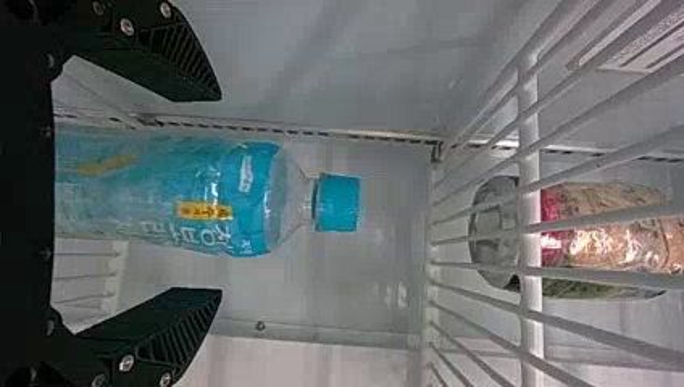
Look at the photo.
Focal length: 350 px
Q1. If motion from the cap at [337, 187]'s position to the blue-capped bottle at [216, 197]'s position continued one more equal step, would it end up to the right or left of the blue-capped bottle at [216, 197]?
A1. left

Q2. Which side edge of the frame is the blue-capped bottle at [216, 197] closest to: right or left?
A2. left

